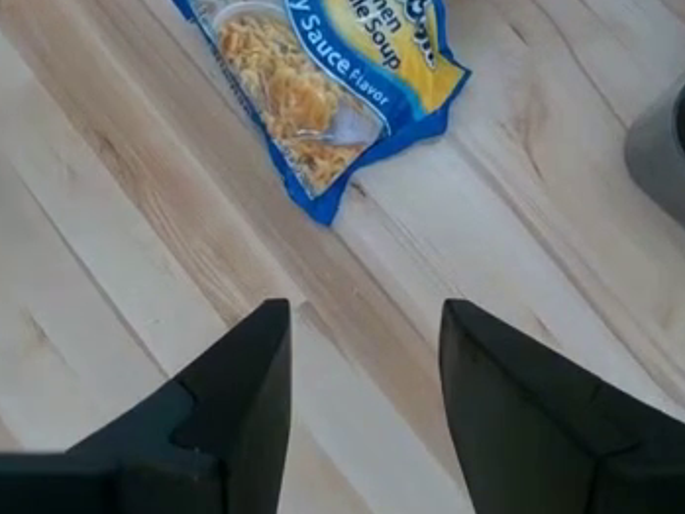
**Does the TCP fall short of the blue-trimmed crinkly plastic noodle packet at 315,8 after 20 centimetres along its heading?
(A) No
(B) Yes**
(B) Yes

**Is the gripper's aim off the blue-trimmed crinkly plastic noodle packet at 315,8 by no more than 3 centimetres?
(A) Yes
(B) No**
(B) No

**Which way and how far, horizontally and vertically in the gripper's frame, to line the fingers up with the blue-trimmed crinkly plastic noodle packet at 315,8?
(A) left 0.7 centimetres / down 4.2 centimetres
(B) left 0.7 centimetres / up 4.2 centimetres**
(B) left 0.7 centimetres / up 4.2 centimetres

